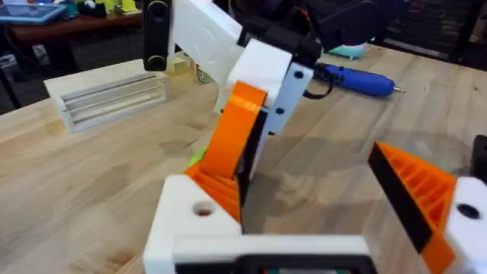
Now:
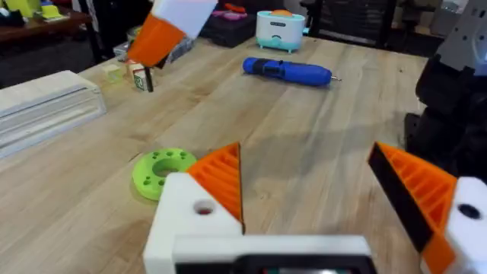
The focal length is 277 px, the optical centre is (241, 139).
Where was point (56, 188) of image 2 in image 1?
[122, 162]
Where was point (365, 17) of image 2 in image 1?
[439, 28]
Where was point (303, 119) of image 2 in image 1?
[358, 127]
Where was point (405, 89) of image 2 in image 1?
[478, 109]
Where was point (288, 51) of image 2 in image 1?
[349, 58]
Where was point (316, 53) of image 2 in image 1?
[379, 62]
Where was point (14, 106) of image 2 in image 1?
[96, 87]
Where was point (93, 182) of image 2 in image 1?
[153, 161]
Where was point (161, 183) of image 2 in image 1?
hidden
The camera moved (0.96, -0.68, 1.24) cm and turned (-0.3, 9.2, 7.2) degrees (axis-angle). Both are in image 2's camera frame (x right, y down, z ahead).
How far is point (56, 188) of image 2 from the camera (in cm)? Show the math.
In image 1: (122, 162)
Lens distortion: small
With the camera's turn undone = (122, 162) rotated by (0.3, -9.2, -7.2) degrees = (69, 181)
Shift in x = 69 − 56 = 13 px
Pixels from centre = 69 − 241 = -172 px
Depth = (focal length × move right − pixels from centre × move ahead) ÷ shift = (277 × 0.96 − (-172) × 1.24) ÷ 13 = (265.92 − (-213.28)) ÷ 13 = 479.2 ÷ 13 = 36.9 cm
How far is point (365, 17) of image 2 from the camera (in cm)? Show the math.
In image 1: (439, 28)
Lens distortion: small
With the camera's turn undone = (439, 28) rotated by (0.3, -9.2, -7.2) degrees = (365, 17)
Shift in x = 365 − 365 = 0 px, too small to triangulate
Estimated depth ≈ 162.6 cm
